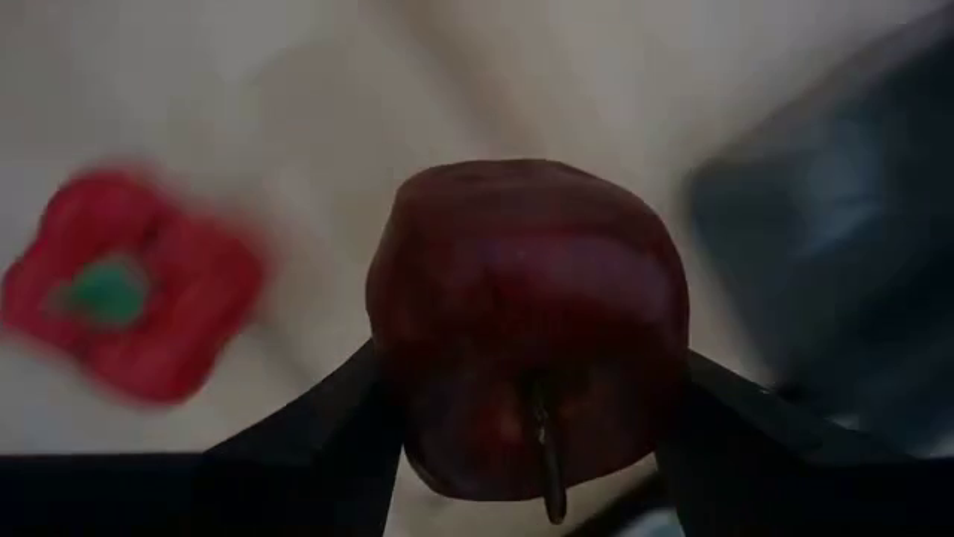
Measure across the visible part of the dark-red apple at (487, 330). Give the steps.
Physical span ≈ 5.1 cm
Opposite edges: (372, 333), (688, 325)
Apparent span = √((688 - 372)² + (333 - 325)²) = 316 px
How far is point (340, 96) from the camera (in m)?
0.210
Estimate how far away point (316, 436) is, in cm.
6.3
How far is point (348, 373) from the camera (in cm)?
8.4
